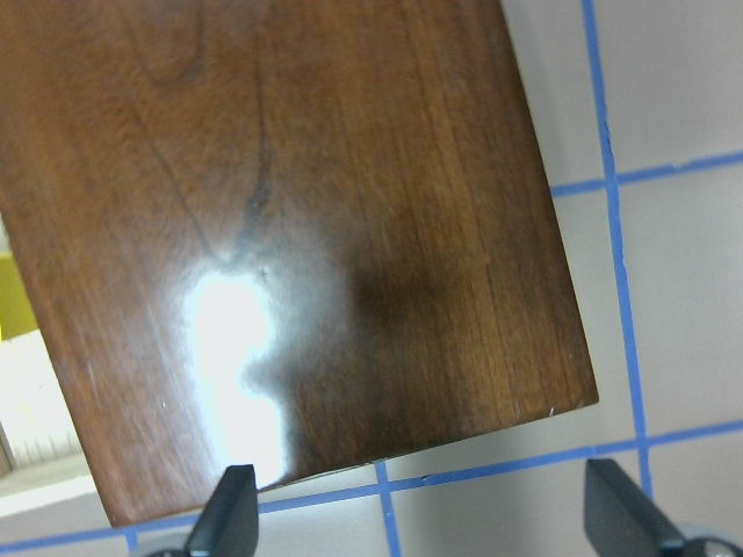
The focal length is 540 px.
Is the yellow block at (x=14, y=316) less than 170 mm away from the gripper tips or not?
No
